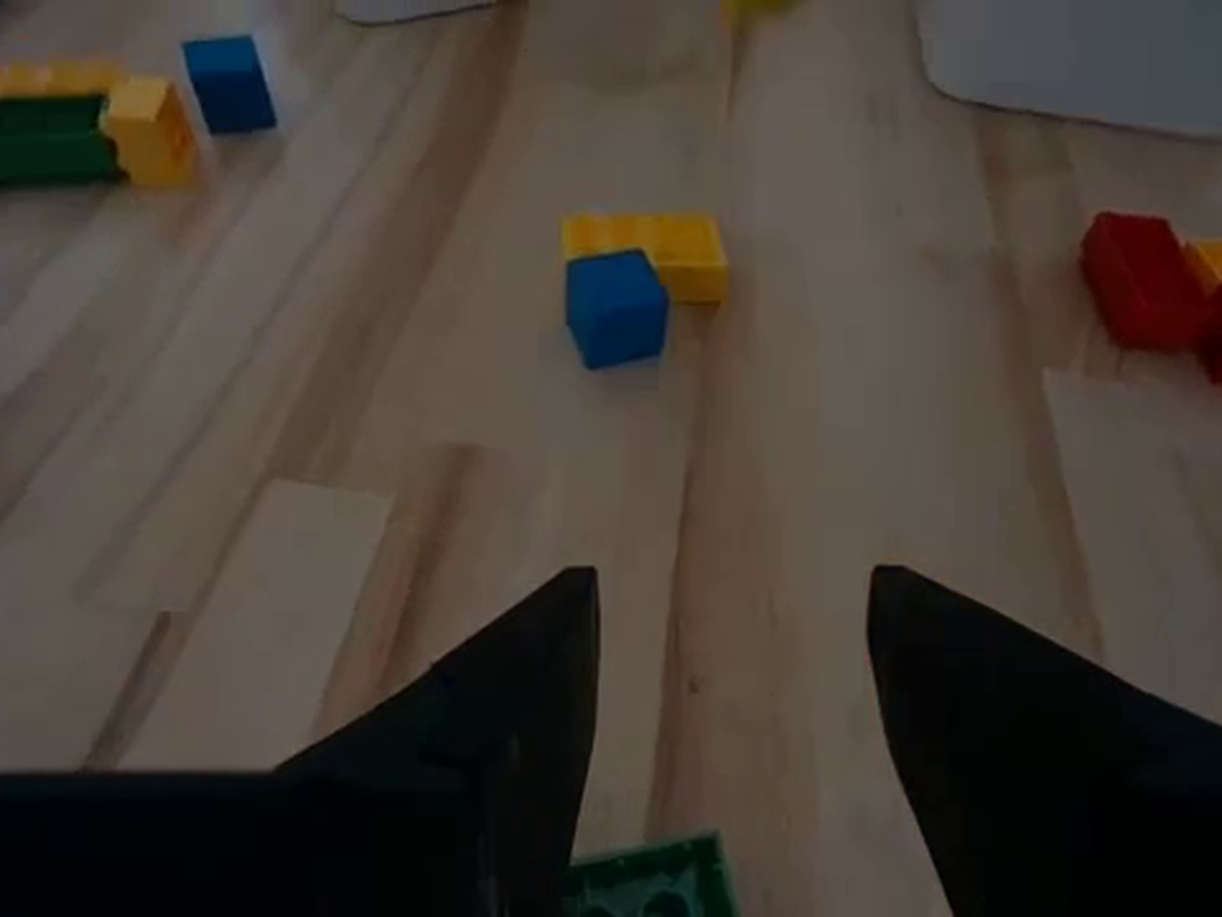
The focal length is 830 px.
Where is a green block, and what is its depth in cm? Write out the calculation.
Pixel: (1, 141)
Opposite edges: (18, 101), (21, 182)
Size in the image = √((21 - 18)² + (182 - 101)²) = 81 px
True size ≈ 3.4 cm
Depth = focal length × true size / size in the image = 830 × 3.4 / 81 = 34.8 cm
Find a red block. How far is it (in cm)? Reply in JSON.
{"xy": [1136, 271], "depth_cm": 34.2}
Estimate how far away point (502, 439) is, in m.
0.287
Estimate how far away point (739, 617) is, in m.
0.254
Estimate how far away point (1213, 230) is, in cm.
40.9
